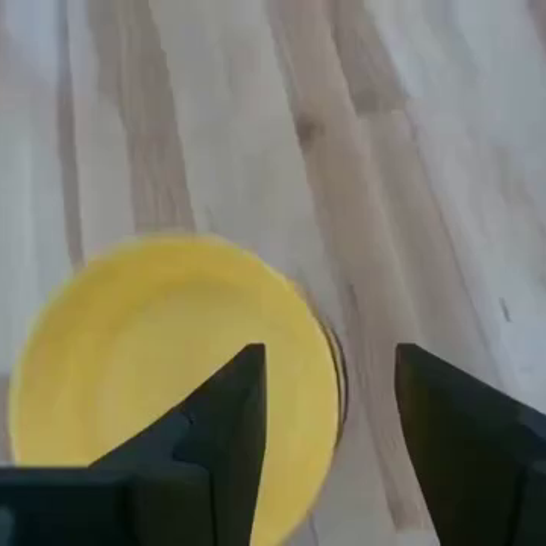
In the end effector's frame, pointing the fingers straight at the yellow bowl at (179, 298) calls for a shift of 6 cm left and 3 cm down.
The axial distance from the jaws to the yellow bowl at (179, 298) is 11 cm.
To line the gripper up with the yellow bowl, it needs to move 6 cm left.
